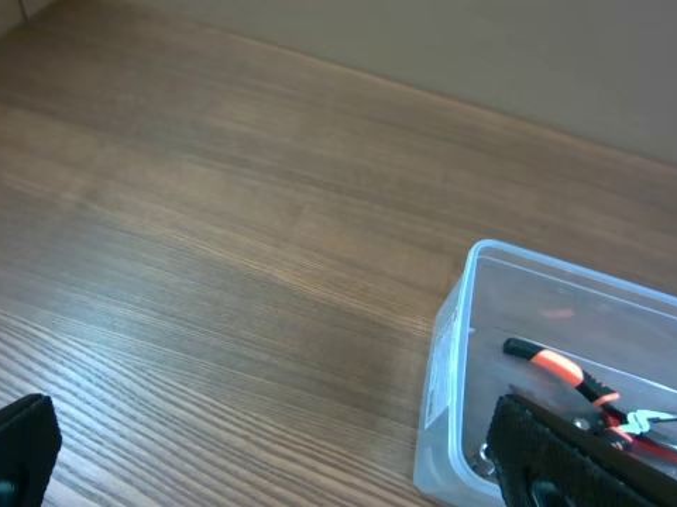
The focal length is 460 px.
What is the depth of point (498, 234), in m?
0.49
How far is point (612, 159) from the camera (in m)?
0.59
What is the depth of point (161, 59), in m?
0.61
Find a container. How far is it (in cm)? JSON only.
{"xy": [646, 338], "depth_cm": 37.2}
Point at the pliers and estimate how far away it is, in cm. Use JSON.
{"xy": [626, 431], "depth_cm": 34.9}
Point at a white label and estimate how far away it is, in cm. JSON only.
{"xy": [442, 396], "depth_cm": 30.6}
